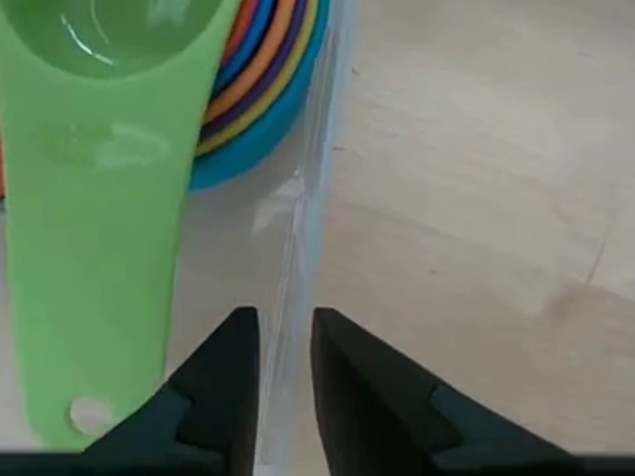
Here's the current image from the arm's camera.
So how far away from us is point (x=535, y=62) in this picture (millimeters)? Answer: Roughly 179 mm
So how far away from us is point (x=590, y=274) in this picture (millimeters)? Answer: Roughly 178 mm
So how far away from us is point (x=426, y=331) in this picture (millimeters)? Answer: Roughly 178 mm
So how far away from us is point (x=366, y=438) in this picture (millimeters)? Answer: Roughly 78 mm
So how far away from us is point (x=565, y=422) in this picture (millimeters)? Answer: Roughly 177 mm
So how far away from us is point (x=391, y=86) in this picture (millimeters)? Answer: Roughly 180 mm
